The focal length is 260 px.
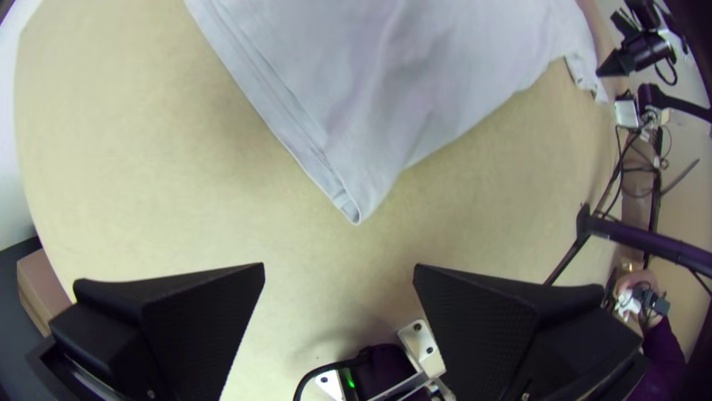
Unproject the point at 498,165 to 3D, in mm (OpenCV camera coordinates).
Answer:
(146, -35, 201)

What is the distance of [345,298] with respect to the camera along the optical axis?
19.1cm

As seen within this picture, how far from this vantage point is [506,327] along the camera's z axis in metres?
0.049

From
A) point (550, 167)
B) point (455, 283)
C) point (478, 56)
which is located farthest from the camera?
point (550, 167)

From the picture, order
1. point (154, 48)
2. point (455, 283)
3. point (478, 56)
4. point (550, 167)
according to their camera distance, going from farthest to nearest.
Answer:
point (550, 167) → point (478, 56) → point (154, 48) → point (455, 283)

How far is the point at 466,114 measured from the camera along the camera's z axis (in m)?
0.188

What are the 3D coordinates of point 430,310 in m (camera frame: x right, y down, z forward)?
(0.037, 0.043, 0.093)

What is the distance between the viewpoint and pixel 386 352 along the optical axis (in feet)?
0.633

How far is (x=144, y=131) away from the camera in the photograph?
0.471 ft

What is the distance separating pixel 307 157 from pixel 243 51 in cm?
9.2

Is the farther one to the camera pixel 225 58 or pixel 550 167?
pixel 550 167

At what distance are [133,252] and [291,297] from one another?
13.5 cm

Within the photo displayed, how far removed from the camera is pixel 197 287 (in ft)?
0.194

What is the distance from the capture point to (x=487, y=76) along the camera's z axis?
18.7 cm

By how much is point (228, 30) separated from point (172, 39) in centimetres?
4.8

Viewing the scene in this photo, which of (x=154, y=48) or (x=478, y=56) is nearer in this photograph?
(x=154, y=48)

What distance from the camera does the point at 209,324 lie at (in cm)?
6.3

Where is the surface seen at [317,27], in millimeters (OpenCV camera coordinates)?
(-17, -130, 156)

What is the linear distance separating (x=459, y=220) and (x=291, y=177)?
14.0 centimetres

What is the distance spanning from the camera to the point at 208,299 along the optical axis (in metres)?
0.064

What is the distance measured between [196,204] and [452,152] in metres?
0.197

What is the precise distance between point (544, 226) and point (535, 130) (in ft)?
0.361
